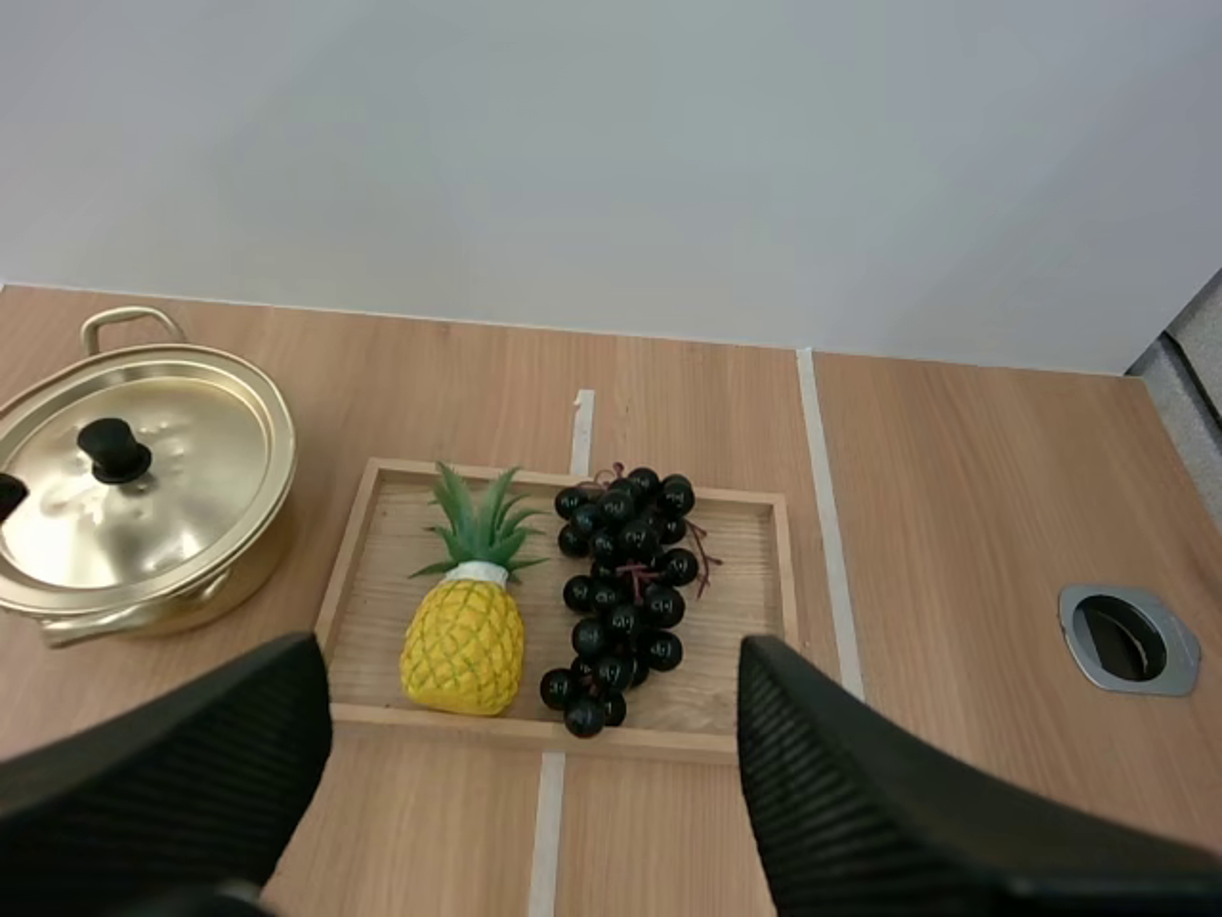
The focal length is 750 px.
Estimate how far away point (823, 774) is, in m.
0.080
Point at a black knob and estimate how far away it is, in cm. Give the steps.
Location: (121, 459)
Opposite edges: (93, 420), (133, 479)
Apparent size = √((133 − 93)² + (479 − 420)²) = 71 px
True size ≈ 3.4 cm
Depth = focal length × true size / apparent size = 750 × 3.4 / 71 = 35.9 cm
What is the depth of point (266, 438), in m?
0.407
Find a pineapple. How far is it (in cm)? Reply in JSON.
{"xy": [461, 663], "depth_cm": 34.6}
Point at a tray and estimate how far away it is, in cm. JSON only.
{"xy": [680, 715], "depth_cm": 39.4}
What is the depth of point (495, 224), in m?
0.491
